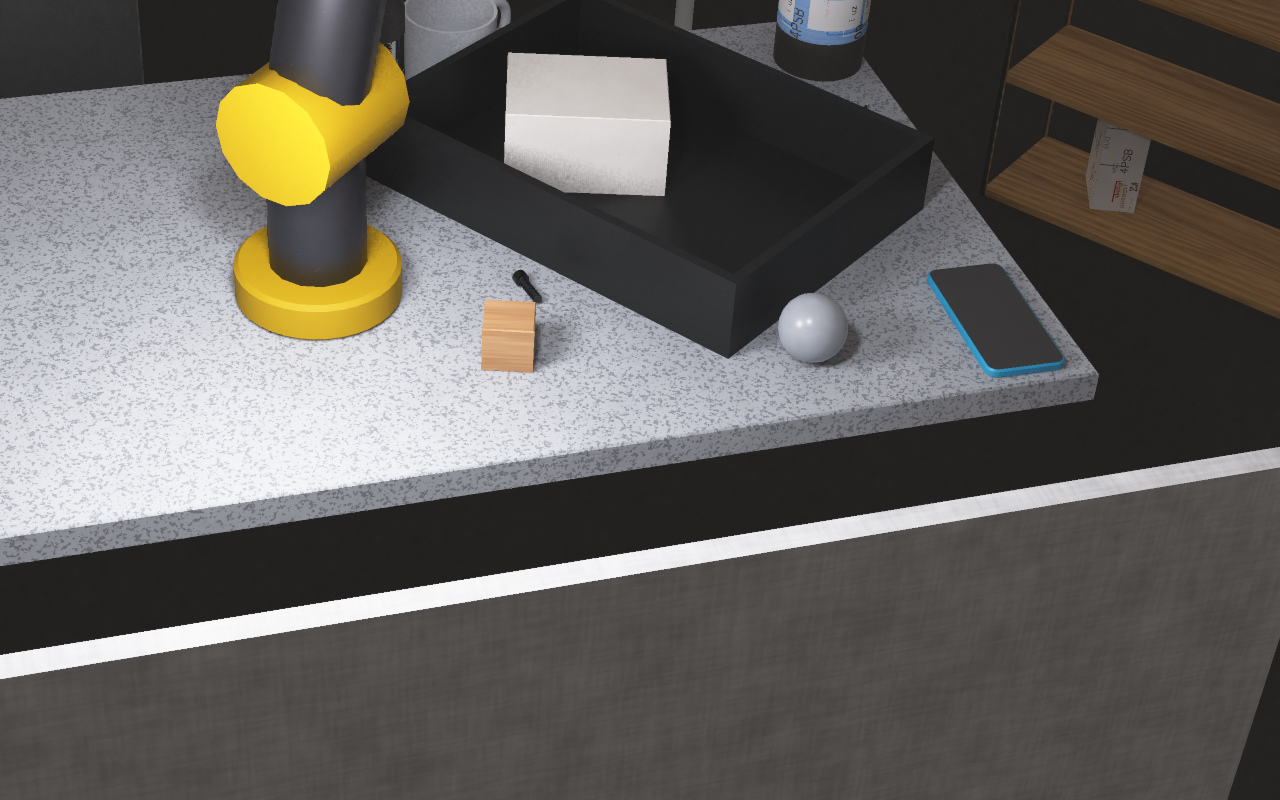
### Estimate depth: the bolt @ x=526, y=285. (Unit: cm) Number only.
193

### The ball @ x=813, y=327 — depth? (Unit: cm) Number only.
185

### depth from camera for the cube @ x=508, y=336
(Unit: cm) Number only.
183

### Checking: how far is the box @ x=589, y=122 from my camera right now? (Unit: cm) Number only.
201

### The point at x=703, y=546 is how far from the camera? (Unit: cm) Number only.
149

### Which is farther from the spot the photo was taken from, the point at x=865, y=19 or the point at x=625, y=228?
point at x=865, y=19

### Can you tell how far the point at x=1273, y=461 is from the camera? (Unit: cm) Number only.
159

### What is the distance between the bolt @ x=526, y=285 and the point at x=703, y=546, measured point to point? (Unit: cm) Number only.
50

